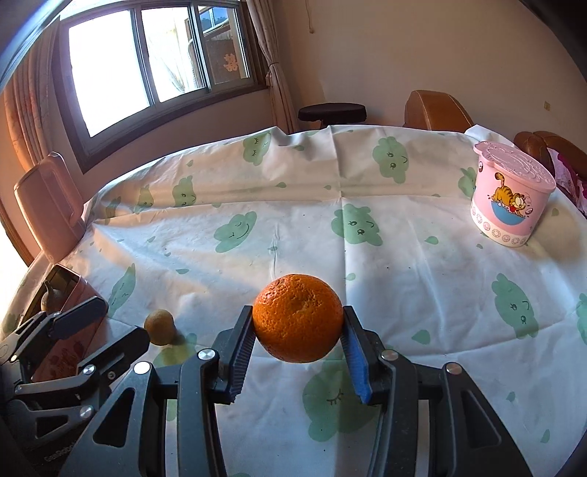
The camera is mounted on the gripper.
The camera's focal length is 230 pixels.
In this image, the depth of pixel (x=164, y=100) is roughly 1020 mm.
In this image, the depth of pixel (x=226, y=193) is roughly 275 mm.
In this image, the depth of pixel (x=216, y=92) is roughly 1346 mm.
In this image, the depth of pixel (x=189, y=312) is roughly 160 mm.
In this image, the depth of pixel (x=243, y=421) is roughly 100 mm.
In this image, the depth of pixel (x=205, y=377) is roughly 64 mm.
